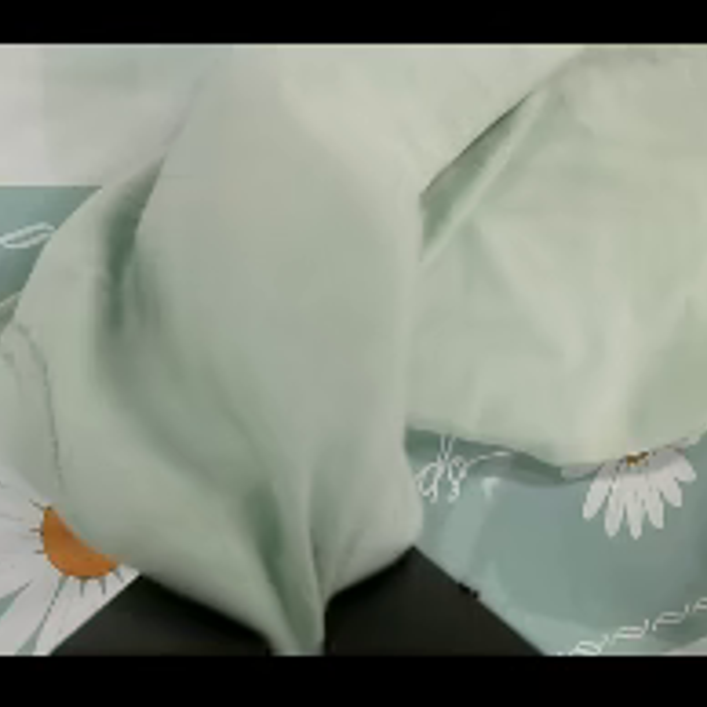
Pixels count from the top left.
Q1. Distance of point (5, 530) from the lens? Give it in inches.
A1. 12.2 in

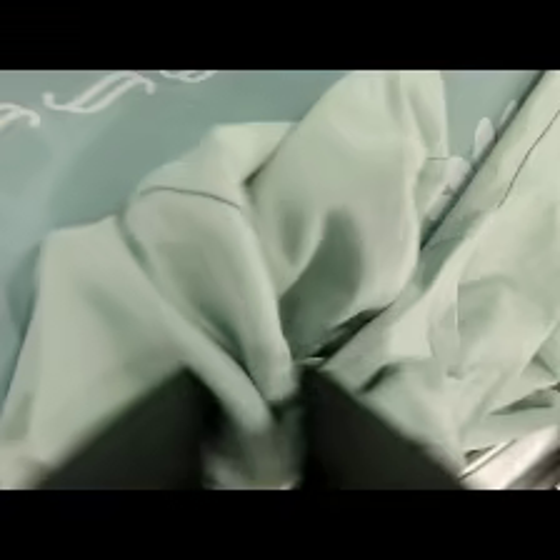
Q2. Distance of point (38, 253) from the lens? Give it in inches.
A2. 7.3 in

